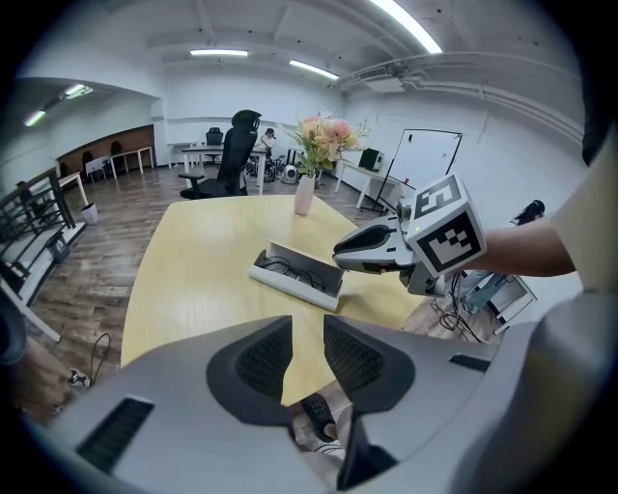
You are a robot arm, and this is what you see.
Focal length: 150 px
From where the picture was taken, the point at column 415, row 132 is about 1.8 m away.
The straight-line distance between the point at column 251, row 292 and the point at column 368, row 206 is 3.5 m.
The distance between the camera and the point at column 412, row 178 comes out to 1.9 m.
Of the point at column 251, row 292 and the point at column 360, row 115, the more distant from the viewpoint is the point at column 360, row 115.
